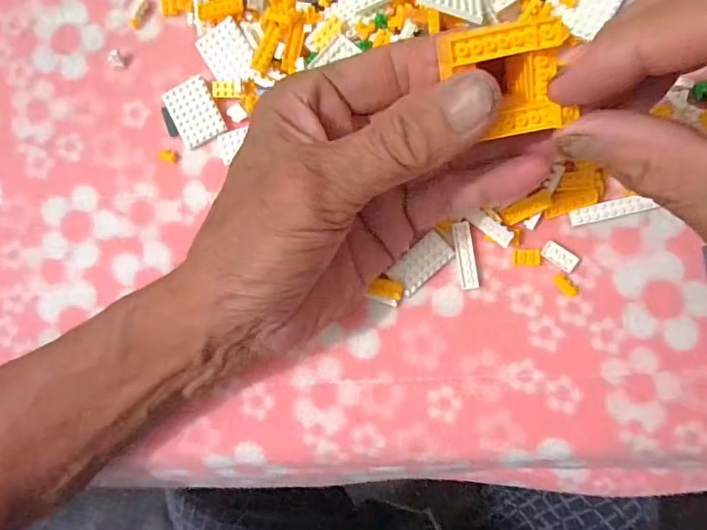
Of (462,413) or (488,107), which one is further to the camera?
(462,413)

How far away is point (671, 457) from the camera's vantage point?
22.3cm

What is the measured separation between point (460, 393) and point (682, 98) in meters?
0.17

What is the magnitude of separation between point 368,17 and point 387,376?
177 millimetres

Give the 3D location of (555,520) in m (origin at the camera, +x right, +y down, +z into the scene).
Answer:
(0.161, 0.204, 0.389)

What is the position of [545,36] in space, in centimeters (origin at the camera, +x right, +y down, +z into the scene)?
(5.6, -6.7, 14.2)

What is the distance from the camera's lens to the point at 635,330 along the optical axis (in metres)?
0.23

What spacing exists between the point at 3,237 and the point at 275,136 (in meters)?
0.19

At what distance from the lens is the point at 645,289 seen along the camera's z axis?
0.743 feet

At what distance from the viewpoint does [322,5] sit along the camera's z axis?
25.1 cm

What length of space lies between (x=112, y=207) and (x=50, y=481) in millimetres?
134

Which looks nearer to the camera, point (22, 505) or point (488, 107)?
point (488, 107)

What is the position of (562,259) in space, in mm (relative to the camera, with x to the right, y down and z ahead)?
(98, -2, 229)

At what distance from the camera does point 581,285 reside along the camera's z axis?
23.1 cm

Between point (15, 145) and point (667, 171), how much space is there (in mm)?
309

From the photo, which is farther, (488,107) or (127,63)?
(127,63)

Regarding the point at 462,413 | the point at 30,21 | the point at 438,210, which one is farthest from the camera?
the point at 30,21

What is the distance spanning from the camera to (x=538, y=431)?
0.23 m

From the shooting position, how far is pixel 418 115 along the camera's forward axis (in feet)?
0.48

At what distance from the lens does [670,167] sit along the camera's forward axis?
0.443 feet

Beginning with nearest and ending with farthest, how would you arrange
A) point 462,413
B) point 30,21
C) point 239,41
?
1. point 462,413
2. point 239,41
3. point 30,21

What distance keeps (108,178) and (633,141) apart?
0.808 feet

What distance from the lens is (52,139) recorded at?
0.885 feet
